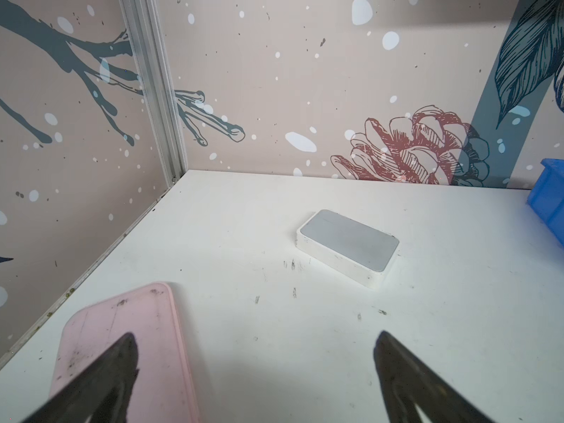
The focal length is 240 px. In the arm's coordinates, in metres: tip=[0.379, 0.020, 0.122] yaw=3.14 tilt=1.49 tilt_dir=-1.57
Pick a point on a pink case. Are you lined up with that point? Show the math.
Pink case: at (141, 312)
Spot straight below the gripper: below the picture
Offset right in the picture ≈ -0.099 m
Offset up in the picture ≈ 0.074 m
Picture right, in the arm's axes = (cos(yaw), sin(yaw)) = (cos(3.14), sin(3.14)) = (-1.000, 0.002)
Picture up, in the arm's axes = (-sin(yaw), cos(yaw)) = (-0.002, -1.000)
Move = offset right · picture right + offset up · picture up = -0.099 · (-1.000, 0.002) + 0.074 · (-0.002, -1.000) = (0.099, -0.074) m
Target = tip + move = (0.379, 0.020) + (0.099, -0.074) = (0.478, -0.054) m
Length of the move = √(0.099² + (-0.074)²) = 0.124 m
Lined up (within 0.02 m)? 0.124 ≥ 0.02, so no
